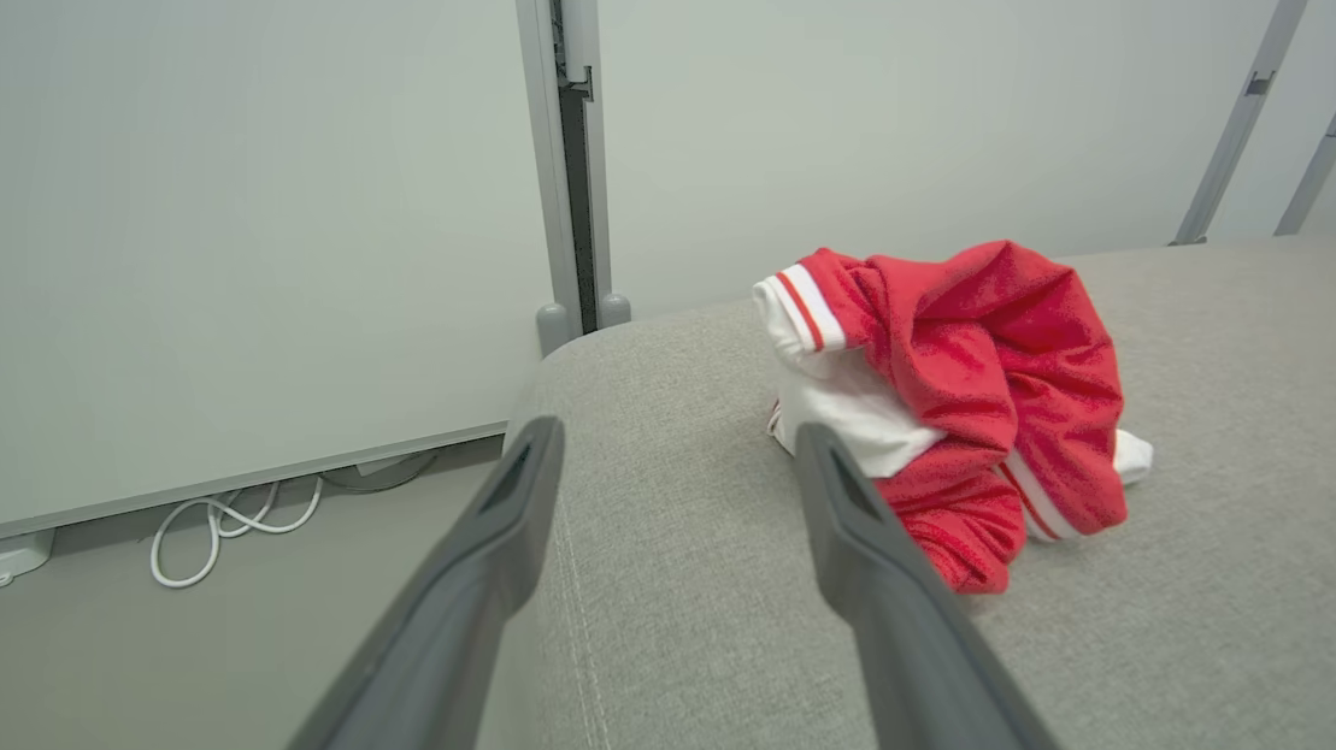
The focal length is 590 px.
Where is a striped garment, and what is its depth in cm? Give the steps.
Position in the image: (977, 389)
Edges: (870, 256), (1026, 541)
Span in pixels = sqrt((1026 - 870)^2 + (541 - 256)^2) = 325 px
Real span ≈ 12.5 cm
Distance = focal length * real span / span in pixels = 590 * 12.5 / 325 = 22.7 cm
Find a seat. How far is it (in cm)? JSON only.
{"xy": [1245, 642], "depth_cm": 20.6}
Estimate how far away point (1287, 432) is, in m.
0.30
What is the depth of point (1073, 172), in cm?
86.3
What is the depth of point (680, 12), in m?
0.58
